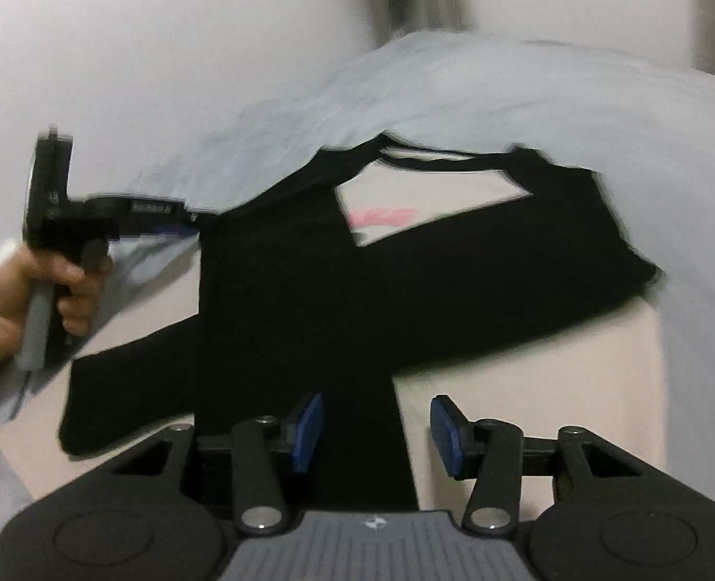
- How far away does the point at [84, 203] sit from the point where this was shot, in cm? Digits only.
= 23.6
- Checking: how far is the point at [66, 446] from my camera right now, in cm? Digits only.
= 18.3
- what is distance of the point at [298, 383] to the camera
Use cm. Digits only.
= 18.9
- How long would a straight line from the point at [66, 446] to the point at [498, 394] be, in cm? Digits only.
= 25.8
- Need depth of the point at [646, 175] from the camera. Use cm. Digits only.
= 30.0
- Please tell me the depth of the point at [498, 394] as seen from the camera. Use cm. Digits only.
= 16.6
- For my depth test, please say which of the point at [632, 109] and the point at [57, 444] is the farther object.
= point at [632, 109]
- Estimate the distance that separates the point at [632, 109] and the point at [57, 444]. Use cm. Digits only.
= 78.3
